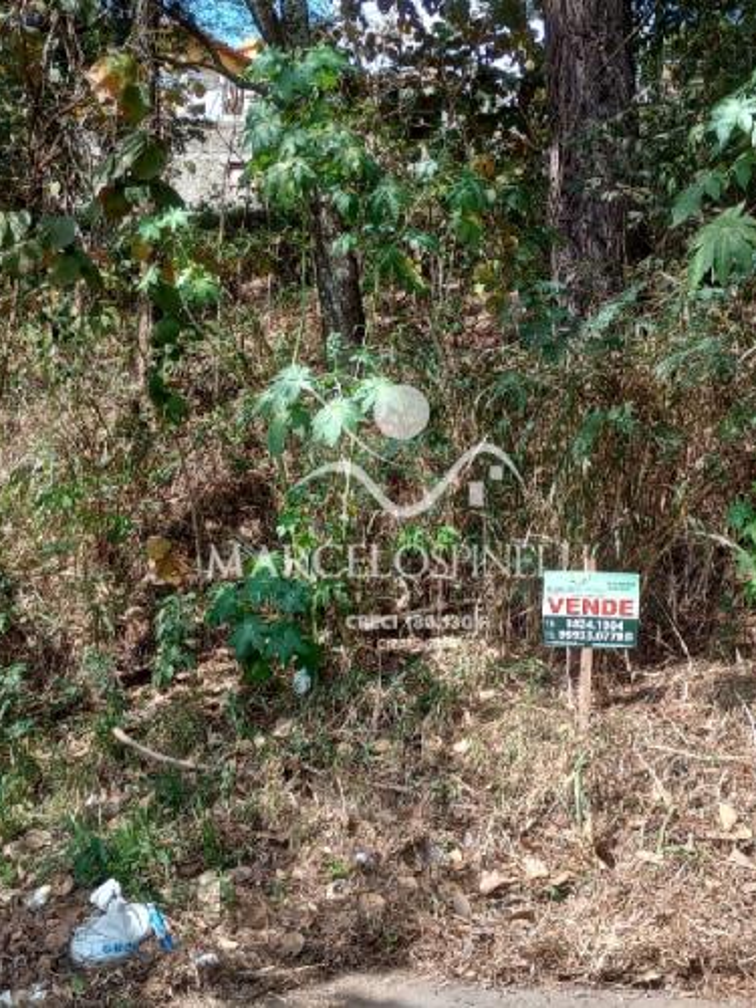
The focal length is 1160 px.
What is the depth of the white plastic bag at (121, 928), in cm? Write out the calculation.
Endpoints: (69, 941), (173, 941)
Physical size ≈ 29.3 cm
Apparent size = 173 − 69 = 104 px
Depth = focal length × physical size / apparent size = 1160 × 29.3 / 104 = 326.8 cm
